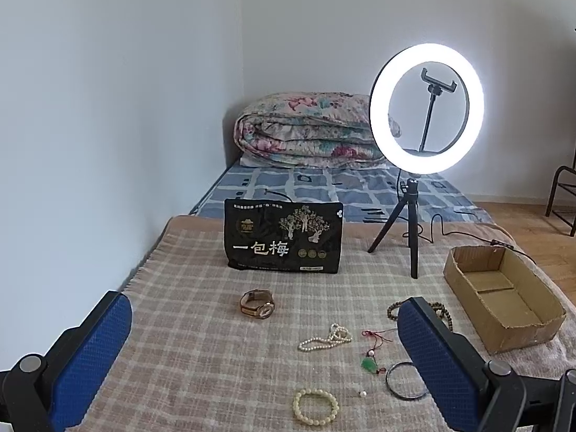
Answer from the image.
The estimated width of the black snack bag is 5.6 in.
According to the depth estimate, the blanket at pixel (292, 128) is 54.5 in from the camera.
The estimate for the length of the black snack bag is 9.2 in.
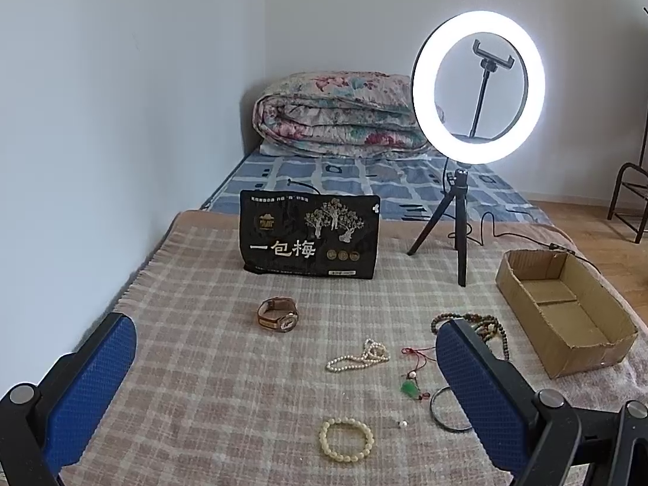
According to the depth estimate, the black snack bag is 24.4 in from the camera.
